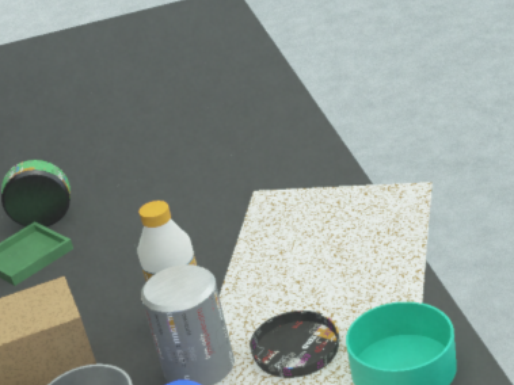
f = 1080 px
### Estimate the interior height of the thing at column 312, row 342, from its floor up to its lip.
1.2 cm

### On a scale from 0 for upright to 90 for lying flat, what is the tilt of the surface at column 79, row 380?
1 deg

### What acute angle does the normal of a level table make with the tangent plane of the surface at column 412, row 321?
0 deg

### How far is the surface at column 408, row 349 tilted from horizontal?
0 deg

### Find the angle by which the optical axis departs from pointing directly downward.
59 deg

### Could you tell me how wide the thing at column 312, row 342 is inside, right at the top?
8.9 cm

